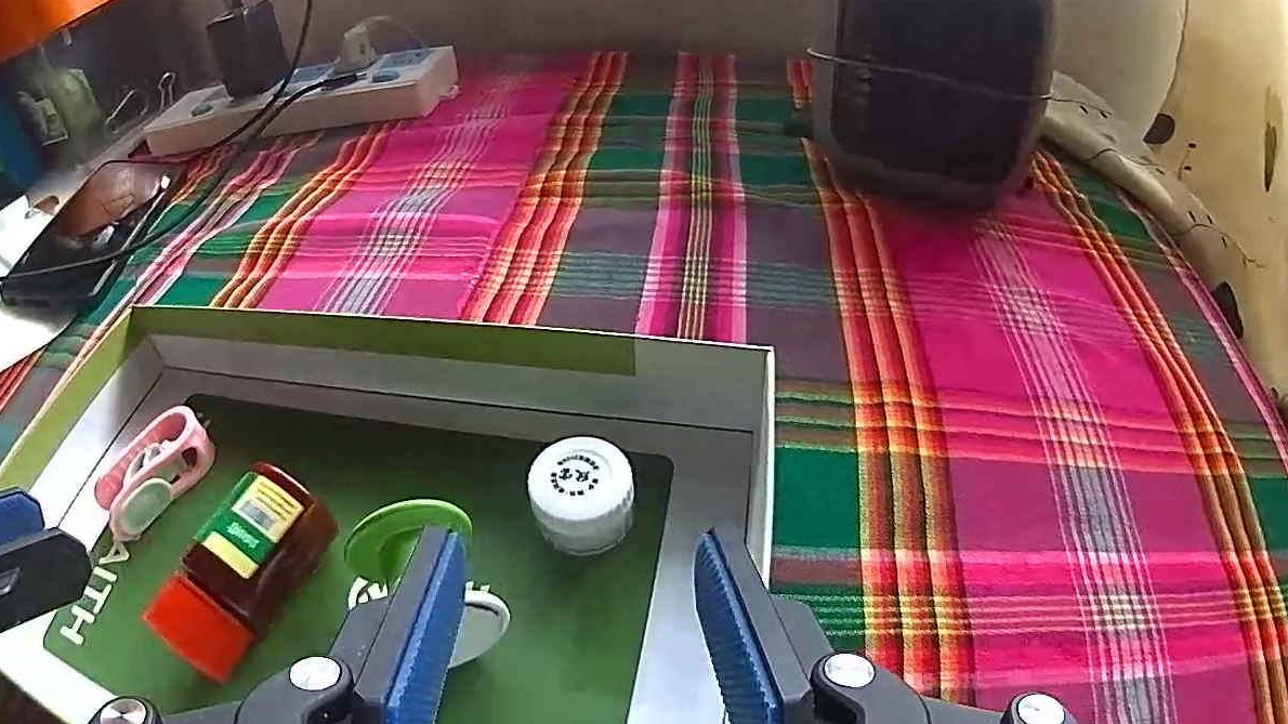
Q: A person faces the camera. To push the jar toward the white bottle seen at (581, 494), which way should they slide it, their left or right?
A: left
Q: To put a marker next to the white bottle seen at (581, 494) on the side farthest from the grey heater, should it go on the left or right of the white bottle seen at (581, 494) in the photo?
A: left
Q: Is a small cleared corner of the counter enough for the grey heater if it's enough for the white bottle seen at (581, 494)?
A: no
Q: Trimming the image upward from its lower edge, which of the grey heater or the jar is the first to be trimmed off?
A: the jar
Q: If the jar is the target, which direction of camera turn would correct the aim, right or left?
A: left
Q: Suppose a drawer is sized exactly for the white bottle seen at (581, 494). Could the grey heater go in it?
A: no
